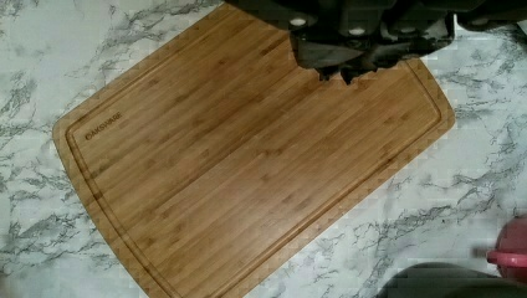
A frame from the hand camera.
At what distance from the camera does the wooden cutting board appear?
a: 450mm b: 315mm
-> a
